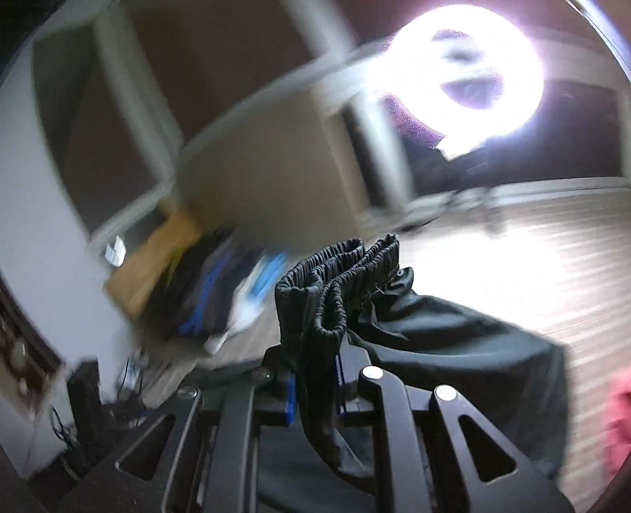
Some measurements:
**Tell me the distance from the viewpoint to the cardboard box at (154, 261). Answer in millimetres. Just the number.**
669

**distance camera pixel (119, 312)
Answer in millimetres. Just the number.**
583

**How far into the scene is pixel (328, 108), counting from the camera in millimetres? Just the number.**
465

**Pixel (294, 158): more than 400 mm from the lens or not?**
yes

